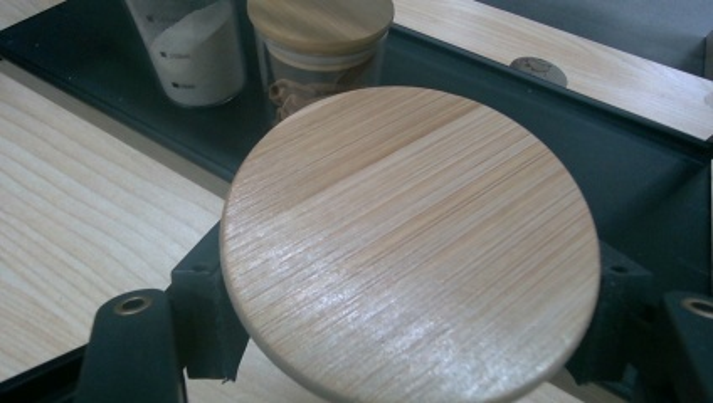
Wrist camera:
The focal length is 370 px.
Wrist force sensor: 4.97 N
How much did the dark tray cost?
Can't tell from the photo
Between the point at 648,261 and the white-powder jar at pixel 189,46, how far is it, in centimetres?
About 27.0 centimetres
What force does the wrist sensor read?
The wrist force sensor reads 4.97 N.
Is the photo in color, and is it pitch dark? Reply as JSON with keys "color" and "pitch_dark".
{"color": true, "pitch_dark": false}
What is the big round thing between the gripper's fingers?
A wooden lid
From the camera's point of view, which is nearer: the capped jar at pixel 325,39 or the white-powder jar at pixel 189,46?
The capped jar
